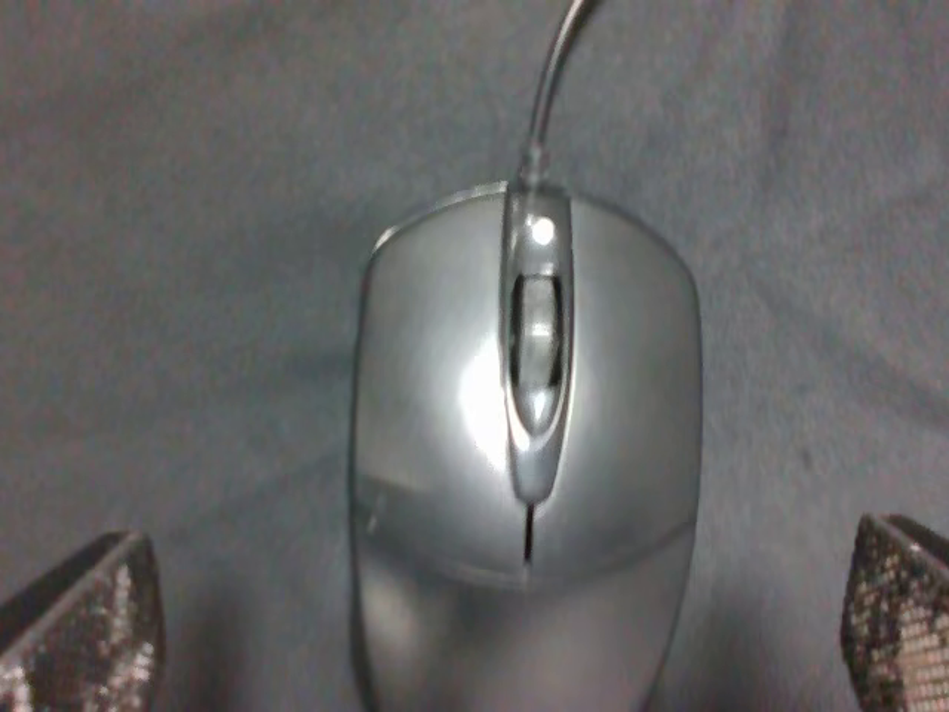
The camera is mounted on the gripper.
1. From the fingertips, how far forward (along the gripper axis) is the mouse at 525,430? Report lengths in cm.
2.5
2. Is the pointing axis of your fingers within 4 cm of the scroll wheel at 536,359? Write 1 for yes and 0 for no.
1
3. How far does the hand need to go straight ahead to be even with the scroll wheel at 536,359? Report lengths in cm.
3.0
